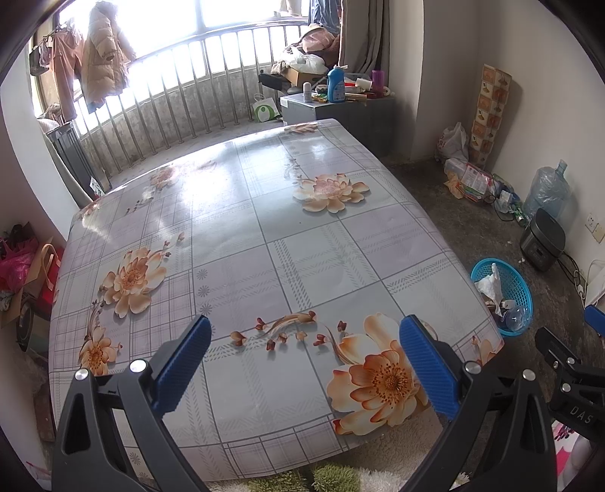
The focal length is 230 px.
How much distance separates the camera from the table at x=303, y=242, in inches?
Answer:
10.5
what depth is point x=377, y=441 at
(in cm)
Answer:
14.6
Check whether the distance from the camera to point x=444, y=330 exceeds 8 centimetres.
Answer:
yes
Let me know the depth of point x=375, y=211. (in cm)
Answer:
29.5
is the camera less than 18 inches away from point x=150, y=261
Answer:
yes
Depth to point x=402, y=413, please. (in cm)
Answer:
14.5
